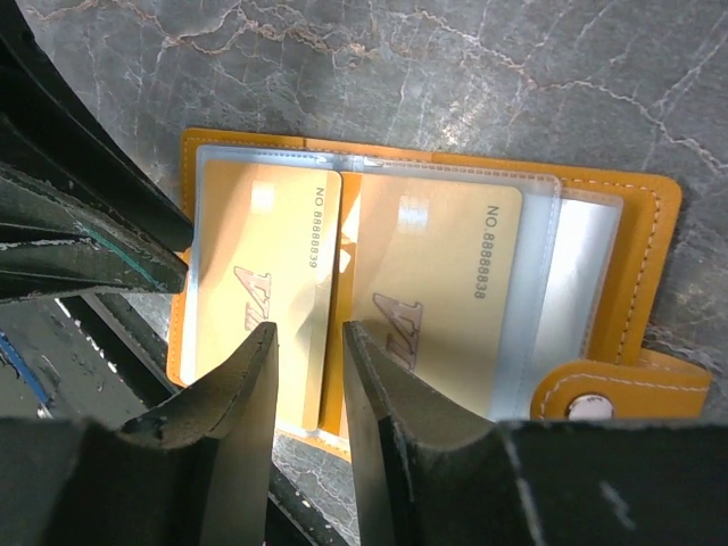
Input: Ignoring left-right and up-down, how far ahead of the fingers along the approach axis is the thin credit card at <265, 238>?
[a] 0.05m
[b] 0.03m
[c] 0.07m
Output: b
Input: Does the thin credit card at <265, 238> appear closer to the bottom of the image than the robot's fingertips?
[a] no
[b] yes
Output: a
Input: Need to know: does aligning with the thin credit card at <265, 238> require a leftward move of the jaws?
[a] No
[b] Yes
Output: b
